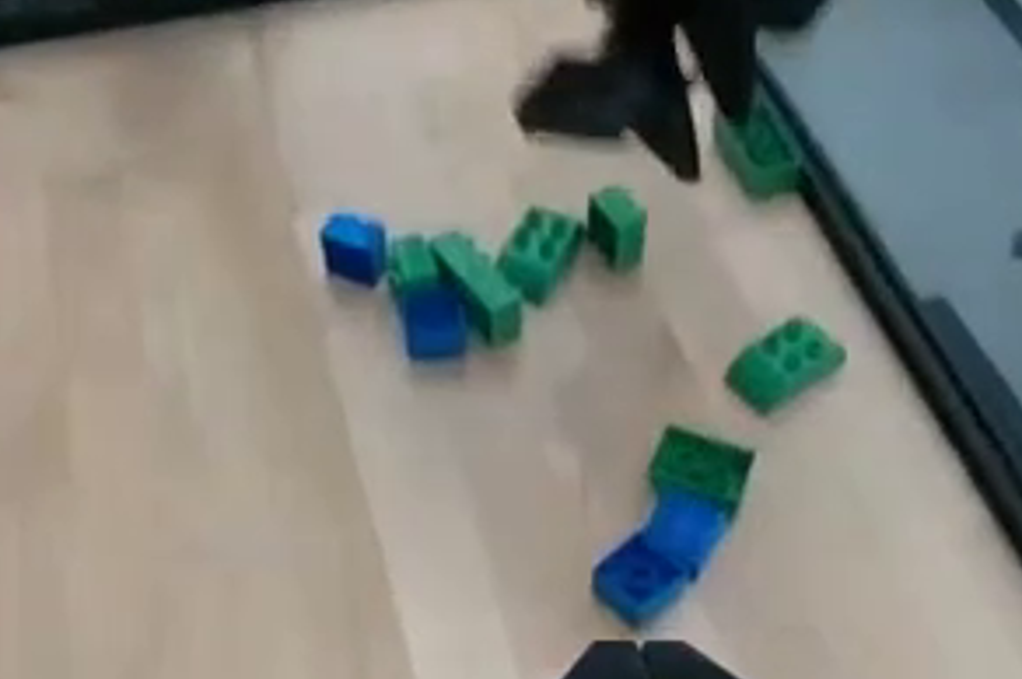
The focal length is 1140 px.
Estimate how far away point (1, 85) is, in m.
0.74
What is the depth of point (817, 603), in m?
0.55
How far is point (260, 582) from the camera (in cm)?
54.5
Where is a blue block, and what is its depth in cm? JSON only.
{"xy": [642, 579], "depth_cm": 53.0}
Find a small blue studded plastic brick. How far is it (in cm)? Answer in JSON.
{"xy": [351, 239], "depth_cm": 62.7}
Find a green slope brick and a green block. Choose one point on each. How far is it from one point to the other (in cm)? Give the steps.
Green slope brick: pixel (617, 218), depth ≈ 64.1 cm
Green block: pixel (796, 358), depth ≈ 60.5 cm
Gap in the image plane ≈ 12.4 cm
Depth gap = 64.1 - 60.5 = 3.6 cm
Total distance = √(gap in the image plane² + depth gap²) = √(12.4² + 3.6²) = 12.9 cm
